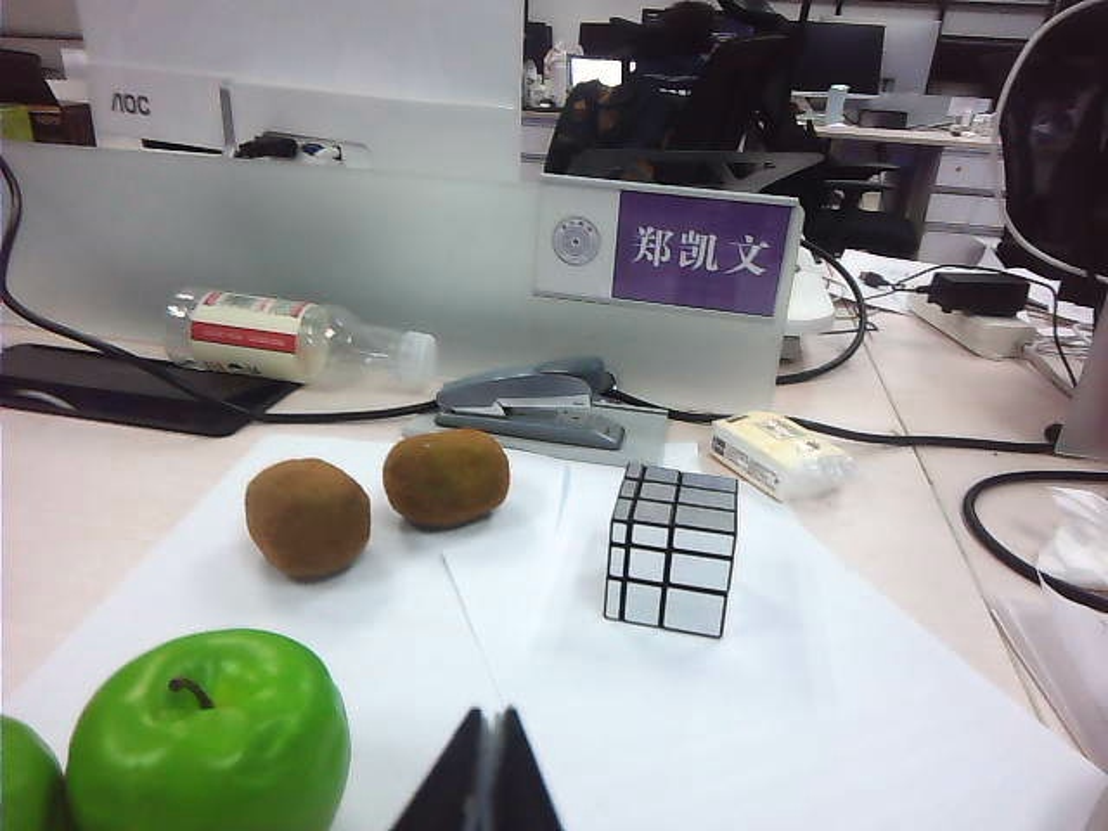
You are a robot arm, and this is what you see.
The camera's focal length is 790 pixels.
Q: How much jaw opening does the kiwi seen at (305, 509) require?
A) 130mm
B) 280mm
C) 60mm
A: C) 60mm
